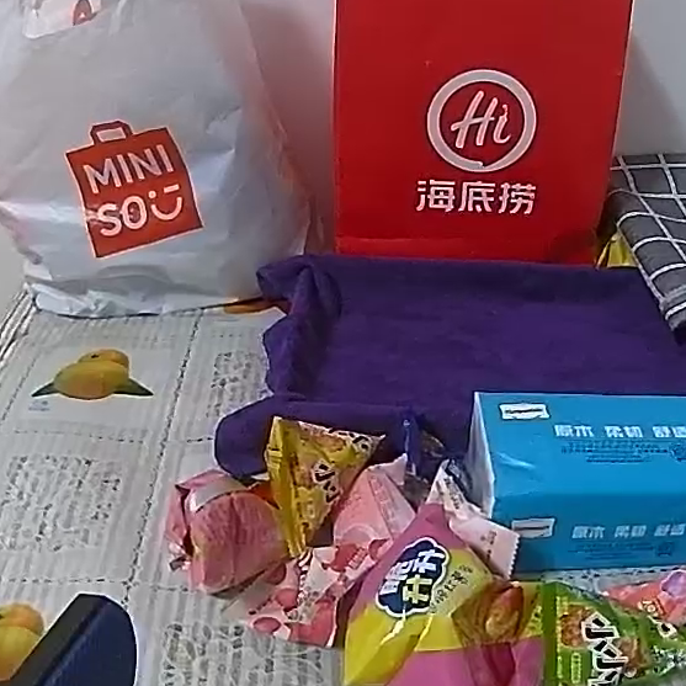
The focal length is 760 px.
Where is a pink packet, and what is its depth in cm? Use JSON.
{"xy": [221, 528], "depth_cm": 34.4}
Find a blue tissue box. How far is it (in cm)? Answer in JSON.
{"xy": [597, 484], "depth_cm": 37.8}
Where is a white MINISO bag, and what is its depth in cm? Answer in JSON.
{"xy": [132, 161], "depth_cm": 50.9}
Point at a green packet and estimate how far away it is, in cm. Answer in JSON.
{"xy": [604, 650], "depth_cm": 31.0}
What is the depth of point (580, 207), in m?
0.617
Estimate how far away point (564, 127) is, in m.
0.573
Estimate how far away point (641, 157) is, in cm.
71.5
